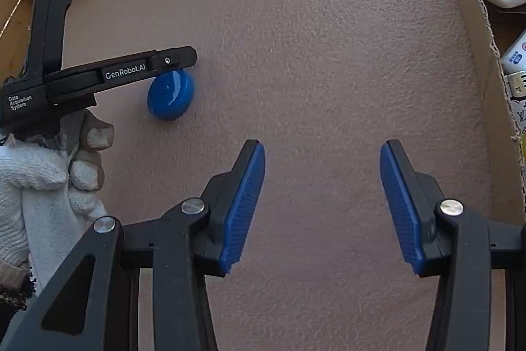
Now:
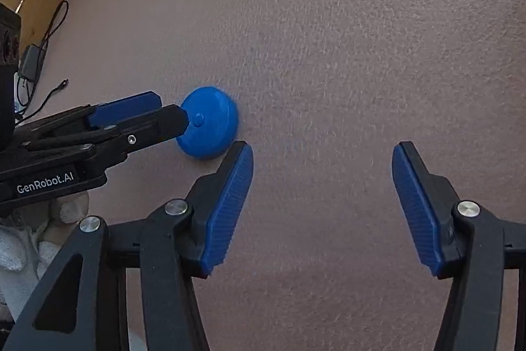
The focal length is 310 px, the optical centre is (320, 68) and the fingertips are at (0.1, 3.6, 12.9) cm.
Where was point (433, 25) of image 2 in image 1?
[346, 66]
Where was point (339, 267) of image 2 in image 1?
[271, 265]
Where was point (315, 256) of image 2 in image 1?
[253, 256]
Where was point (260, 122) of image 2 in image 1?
[209, 148]
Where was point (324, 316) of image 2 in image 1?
[264, 306]
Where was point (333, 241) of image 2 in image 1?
[266, 243]
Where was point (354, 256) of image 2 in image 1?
[283, 255]
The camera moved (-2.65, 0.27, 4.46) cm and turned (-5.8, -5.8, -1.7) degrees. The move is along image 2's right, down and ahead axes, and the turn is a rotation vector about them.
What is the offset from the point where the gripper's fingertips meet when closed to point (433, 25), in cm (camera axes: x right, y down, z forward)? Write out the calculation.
Match in image 1: (346, 66)
Lens distortion: too large to triangulate
Depth by eye ~ 17.8 cm
Right of the camera ~ 6.8 cm
Down from the camera ~ -2.6 cm
Offset = (right, down, depth) - fingertips = (6.8, -2.6, 17.8) - (0.1, 3.6, 12.9) = (6.7, -6.2, 4.9) cm
Between the fingers? no
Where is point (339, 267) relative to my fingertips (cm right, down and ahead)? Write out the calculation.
Match in image 1: (271, 265)
Lens distortion: too large to triangulate
Depth by eye ~ 13.9 cm
Right of the camera ~ 1.0 cm
Down from the camera ~ 10.5 cm
Offset = (right, down, depth) - fingertips = (1.0, 10.5, 13.9) - (0.1, 3.6, 12.9) = (0.9, 6.9, 1.0) cm
Between the fingers? no
